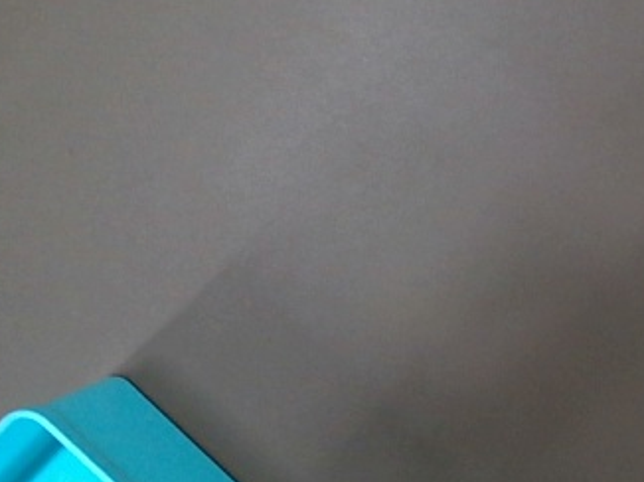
What's the depth of the spot at 275,455 in this frame?
approximately 0.464 meters

How far is the spot at 625,330 from the spot at 421,166?
approximately 0.152 meters

Please give distance of the spot at 240,123 from the spot at 486,137.
approximately 0.141 meters

